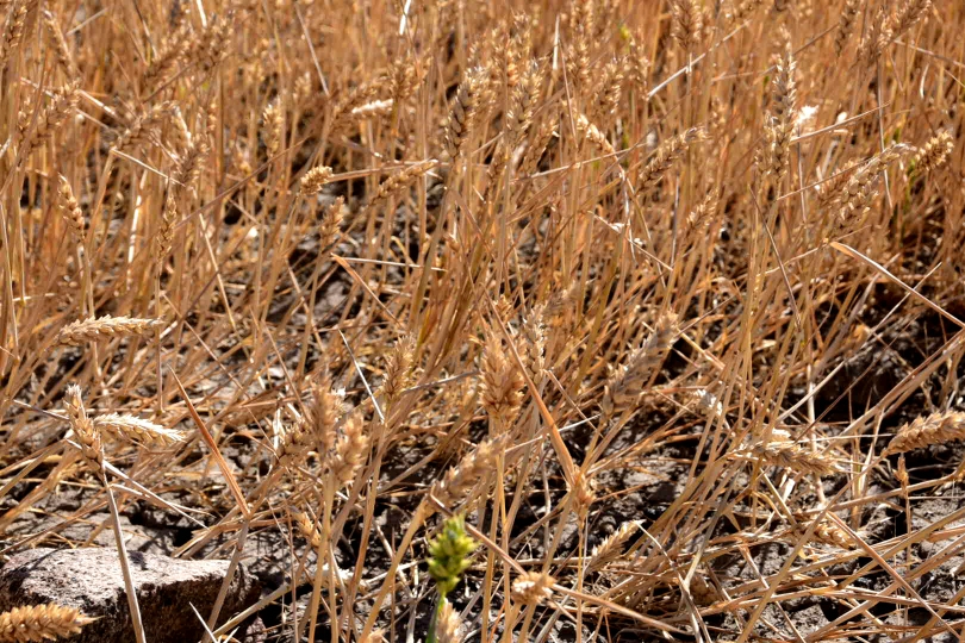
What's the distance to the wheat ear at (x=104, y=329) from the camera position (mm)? roughly 899 millimeters
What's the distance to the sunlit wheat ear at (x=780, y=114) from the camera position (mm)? roughly 914 millimeters
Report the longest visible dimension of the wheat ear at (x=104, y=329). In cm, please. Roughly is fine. roughly 6 centimeters
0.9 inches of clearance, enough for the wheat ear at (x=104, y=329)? yes
